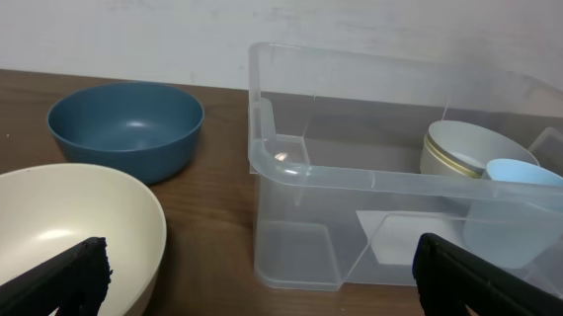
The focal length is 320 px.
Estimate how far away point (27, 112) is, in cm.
44.8
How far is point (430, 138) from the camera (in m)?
0.37
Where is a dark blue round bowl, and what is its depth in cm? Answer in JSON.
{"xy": [124, 124], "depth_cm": 43.2}
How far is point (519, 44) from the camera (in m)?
0.56
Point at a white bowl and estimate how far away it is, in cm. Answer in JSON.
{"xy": [26, 213], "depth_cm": 27.2}
